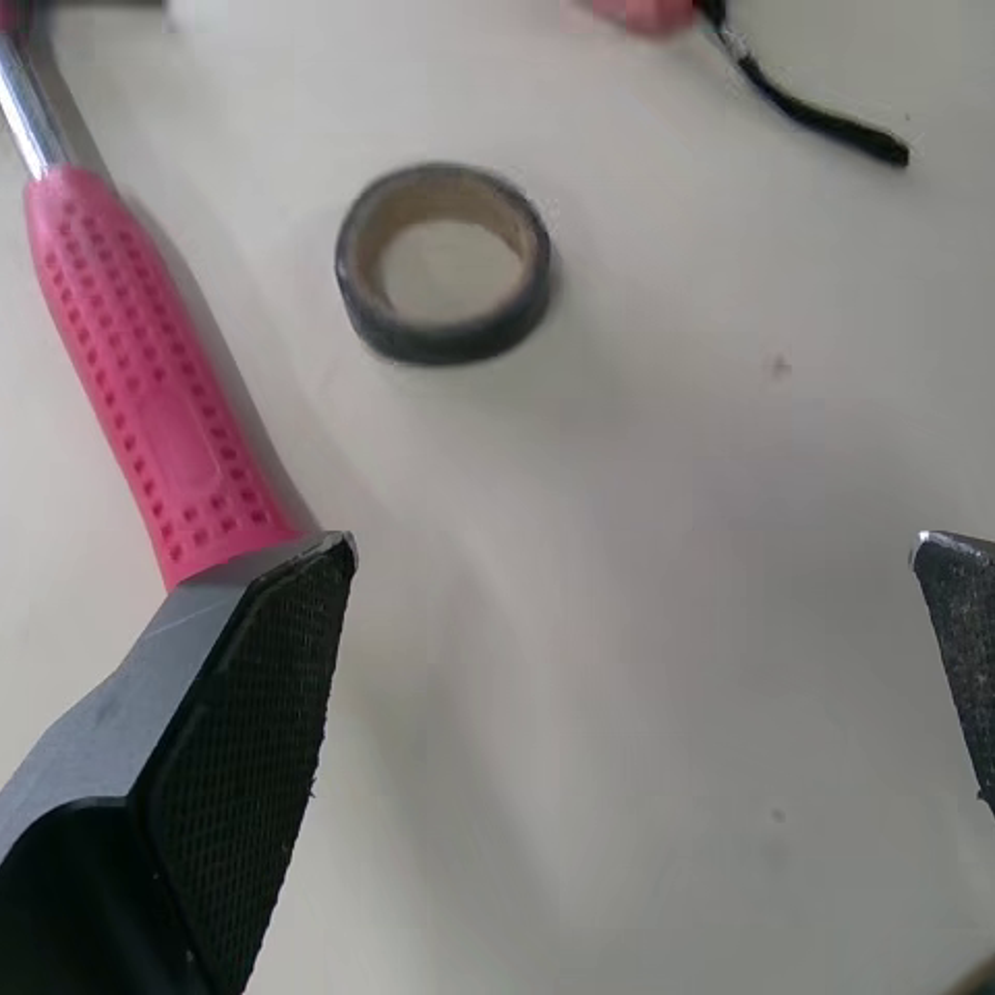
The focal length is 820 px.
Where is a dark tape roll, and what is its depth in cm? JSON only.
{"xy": [438, 191], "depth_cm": 16.5}
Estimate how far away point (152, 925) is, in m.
0.058
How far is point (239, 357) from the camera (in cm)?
15.4
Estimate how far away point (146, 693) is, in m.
0.063
